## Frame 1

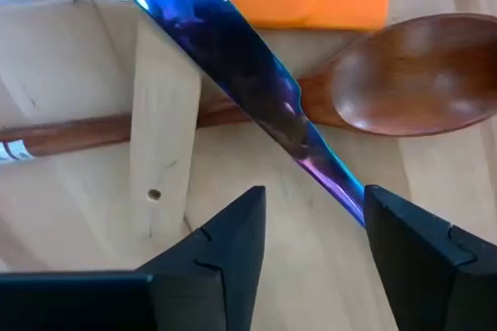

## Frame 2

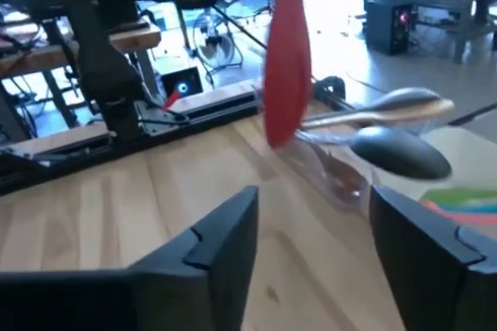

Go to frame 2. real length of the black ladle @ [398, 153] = 88 mm
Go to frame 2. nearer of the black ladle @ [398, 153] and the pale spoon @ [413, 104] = the black ladle
